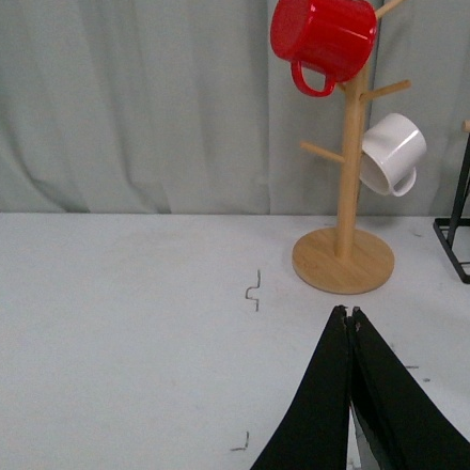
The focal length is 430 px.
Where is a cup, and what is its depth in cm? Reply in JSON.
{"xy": [323, 31], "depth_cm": 34.8}
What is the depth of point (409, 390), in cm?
7.2
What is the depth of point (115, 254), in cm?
55.4
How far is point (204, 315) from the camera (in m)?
0.464
